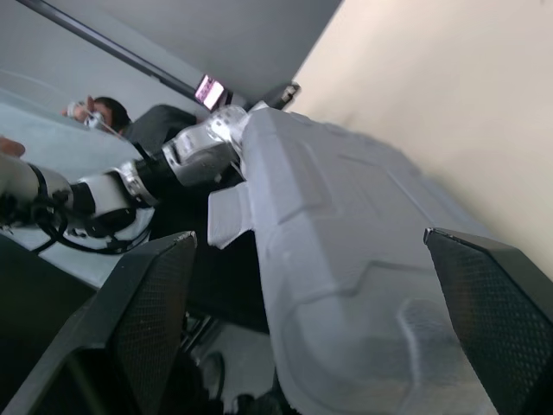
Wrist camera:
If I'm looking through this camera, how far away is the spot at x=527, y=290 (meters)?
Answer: 0.063
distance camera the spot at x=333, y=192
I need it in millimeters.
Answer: 153
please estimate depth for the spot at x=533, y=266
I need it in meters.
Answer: 0.071
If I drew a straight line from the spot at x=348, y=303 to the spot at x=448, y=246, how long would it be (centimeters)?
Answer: 3.1
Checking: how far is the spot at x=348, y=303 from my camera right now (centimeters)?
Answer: 9.6
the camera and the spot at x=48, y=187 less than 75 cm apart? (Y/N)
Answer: Y
